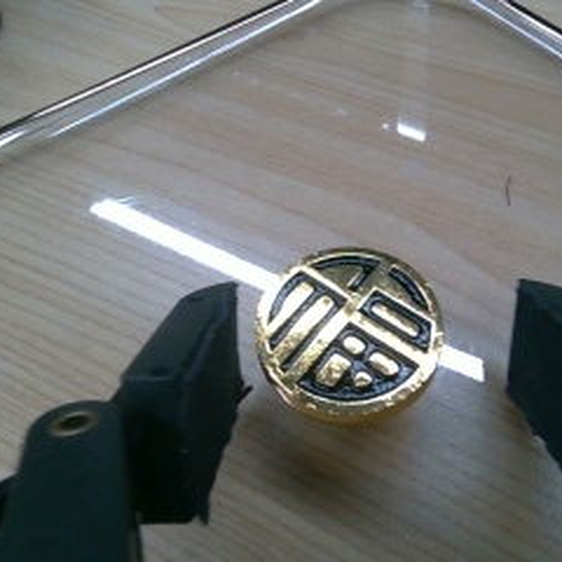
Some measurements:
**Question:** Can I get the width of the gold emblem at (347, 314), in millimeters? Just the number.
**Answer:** 32

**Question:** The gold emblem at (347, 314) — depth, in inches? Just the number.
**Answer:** 3.6

